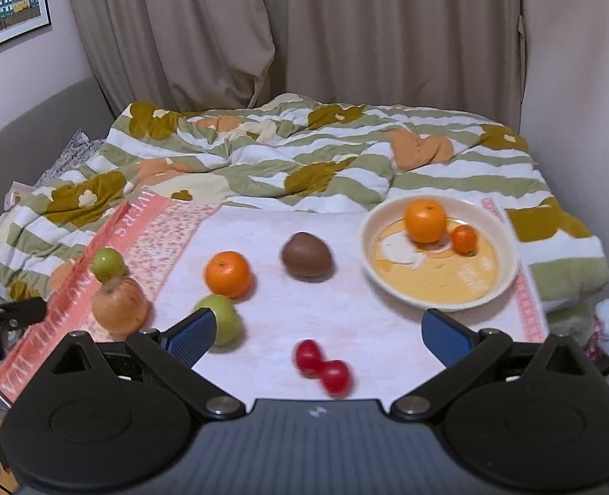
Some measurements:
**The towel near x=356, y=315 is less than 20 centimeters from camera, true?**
no

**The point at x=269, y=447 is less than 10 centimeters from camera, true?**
yes

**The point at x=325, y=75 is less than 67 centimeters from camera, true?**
no

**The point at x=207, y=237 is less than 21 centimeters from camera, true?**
no

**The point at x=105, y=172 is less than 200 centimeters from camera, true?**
yes

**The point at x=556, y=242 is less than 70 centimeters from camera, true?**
yes

